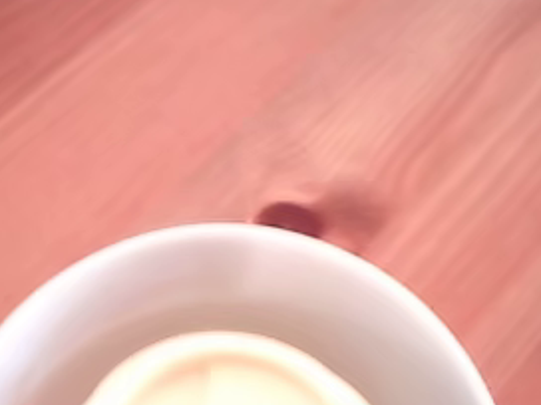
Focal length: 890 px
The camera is 20.7 centimeters above the table.
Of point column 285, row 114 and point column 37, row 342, point column 37, row 342 is higher.
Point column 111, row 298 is 7.4 centimeters above the table.
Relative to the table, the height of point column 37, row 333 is 7.6 centimeters.
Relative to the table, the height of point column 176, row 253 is 8.0 centimeters.
